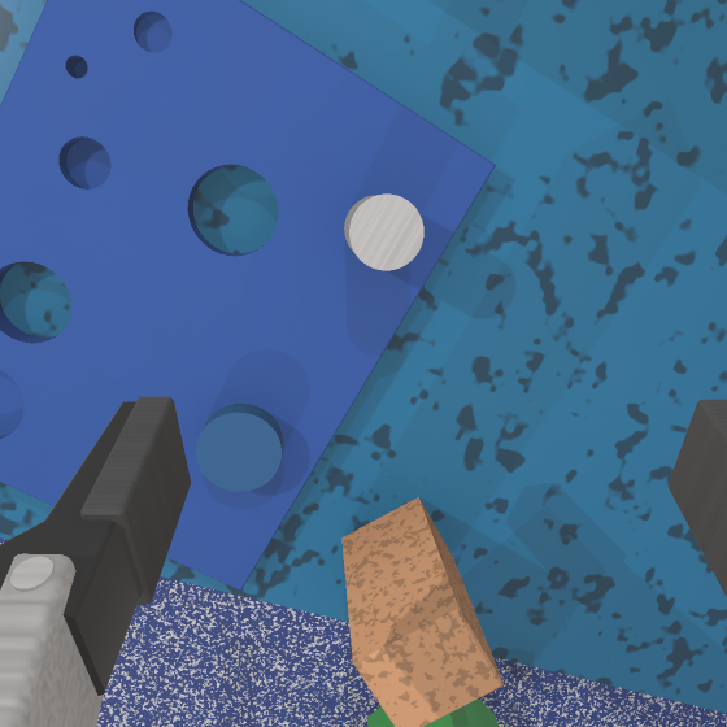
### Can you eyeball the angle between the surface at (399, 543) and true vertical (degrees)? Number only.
0

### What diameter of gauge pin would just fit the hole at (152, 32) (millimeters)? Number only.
10

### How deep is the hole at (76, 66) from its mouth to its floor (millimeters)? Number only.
7

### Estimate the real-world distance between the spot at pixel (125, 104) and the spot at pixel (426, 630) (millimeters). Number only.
162

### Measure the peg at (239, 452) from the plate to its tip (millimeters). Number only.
9

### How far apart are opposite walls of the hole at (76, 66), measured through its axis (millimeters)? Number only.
6

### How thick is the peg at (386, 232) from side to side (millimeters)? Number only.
19

